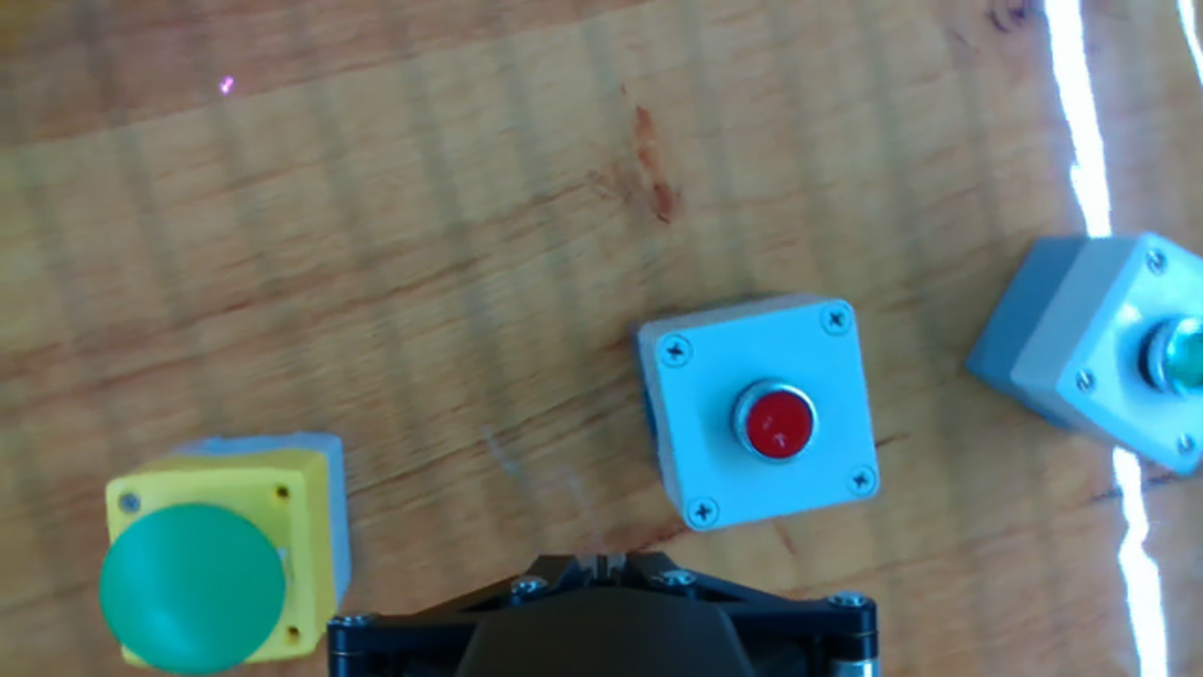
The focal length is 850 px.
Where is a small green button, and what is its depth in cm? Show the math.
Location: (194, 570)
Edges: (100, 589), (284, 589)
Apparent size = 284 - 100 = 184 px
Physical size ≈ 6.1 cm
Distance = focal length × physical size / apparent size = 850 × 6.1 / 184 = 28.2 cm
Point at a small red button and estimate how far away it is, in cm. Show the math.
Location: (779, 424)
Edges: (751, 410), (810, 440)
Apparent size = √((810 - 751)² + (440 - 410)²) = 66 px
Physical size ≈ 2.4 cm
Distance = focal length × physical size / apparent size = 850 × 2.4 / 66 = 30.9 cm
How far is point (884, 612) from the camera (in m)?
0.416
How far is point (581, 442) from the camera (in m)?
0.390
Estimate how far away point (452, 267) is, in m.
0.373
